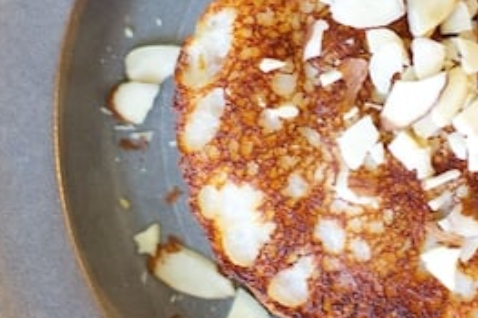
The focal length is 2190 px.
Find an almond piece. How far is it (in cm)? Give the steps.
Location: (189, 271)
Edges: (155, 253), (233, 295)
Apparent size = √((233 − 155)² + (295 − 253)²) = 89 px
True size ≈ 2.1 cm
Depth = focal length × true size ÷ apparent size = 2190 × 2.1 ÷ 89 = 51.7 cm
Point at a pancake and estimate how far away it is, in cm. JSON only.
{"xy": [429, 115], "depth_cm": 48.3}
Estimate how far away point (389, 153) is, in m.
0.488
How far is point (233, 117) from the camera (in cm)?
49.9
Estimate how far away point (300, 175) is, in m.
0.499
